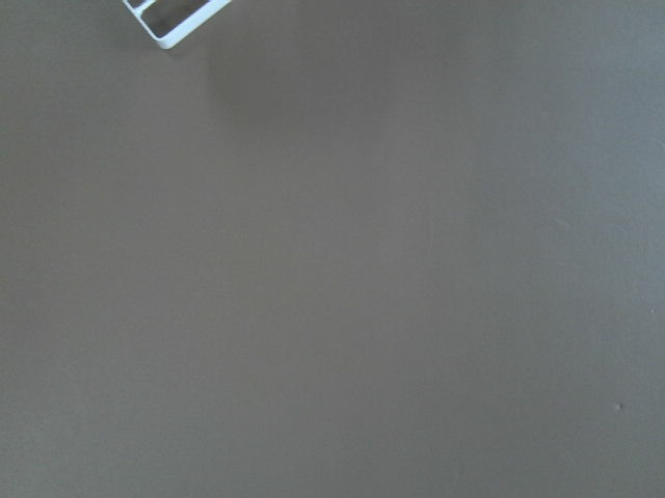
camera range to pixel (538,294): 25 centimeters
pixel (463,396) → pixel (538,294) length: 7 centimeters
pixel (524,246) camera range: 25 centimeters
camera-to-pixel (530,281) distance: 25 centimeters
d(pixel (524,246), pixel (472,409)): 9 centimeters
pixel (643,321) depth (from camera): 26 centimeters
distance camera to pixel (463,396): 25 centimeters
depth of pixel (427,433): 25 centimeters
